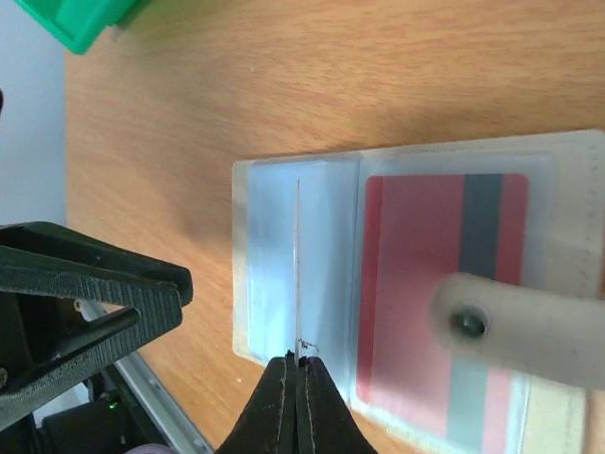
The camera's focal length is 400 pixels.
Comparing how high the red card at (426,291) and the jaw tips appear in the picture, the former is higher.
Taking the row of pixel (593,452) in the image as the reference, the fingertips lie above it.
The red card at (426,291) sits 5.8 cm from the gripper's fingertips.
